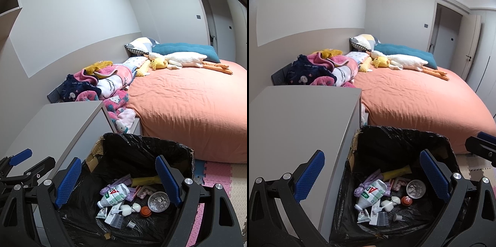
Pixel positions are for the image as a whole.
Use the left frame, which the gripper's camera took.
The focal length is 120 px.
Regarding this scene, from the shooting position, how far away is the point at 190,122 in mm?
644

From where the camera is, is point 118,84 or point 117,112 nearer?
point 117,112

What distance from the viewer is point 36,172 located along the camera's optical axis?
4.03 inches

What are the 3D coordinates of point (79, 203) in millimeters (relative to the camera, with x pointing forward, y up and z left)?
(307, -274, 148)

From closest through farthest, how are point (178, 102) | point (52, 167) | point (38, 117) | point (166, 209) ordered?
point (52, 167), point (166, 209), point (38, 117), point (178, 102)

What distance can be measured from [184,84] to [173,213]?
94.9 centimetres

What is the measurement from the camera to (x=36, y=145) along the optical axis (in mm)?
341

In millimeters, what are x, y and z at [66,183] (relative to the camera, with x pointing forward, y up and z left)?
(74, -47, 45)

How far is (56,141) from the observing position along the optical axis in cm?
32.2

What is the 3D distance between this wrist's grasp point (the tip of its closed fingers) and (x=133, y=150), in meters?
0.267

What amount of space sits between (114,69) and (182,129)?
672 millimetres

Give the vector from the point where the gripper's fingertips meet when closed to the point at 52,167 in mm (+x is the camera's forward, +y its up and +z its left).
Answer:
(5, -21, 96)

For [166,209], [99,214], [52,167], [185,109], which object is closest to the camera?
[52,167]

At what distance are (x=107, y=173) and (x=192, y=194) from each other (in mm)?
425

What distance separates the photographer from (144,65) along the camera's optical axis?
1293mm

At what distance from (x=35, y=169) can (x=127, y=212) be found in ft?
1.260

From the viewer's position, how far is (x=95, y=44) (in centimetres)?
96.4

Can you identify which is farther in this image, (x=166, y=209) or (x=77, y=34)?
(x=77, y=34)

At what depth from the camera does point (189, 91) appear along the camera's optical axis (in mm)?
790

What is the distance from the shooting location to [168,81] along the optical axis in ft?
3.148

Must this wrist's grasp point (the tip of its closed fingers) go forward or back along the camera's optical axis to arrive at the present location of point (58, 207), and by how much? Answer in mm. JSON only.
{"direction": "back", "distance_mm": 75}

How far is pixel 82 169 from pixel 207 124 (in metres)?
0.714

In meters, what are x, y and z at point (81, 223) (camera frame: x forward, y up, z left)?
(0.255, -0.326, 0.133)

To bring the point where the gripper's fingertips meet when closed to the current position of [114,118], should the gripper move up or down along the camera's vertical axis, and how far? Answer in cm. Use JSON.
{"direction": "up", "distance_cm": 6.9}

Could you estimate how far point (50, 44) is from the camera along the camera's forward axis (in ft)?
1.836

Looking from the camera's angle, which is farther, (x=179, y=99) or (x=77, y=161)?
(x=179, y=99)

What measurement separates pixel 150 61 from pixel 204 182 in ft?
4.943
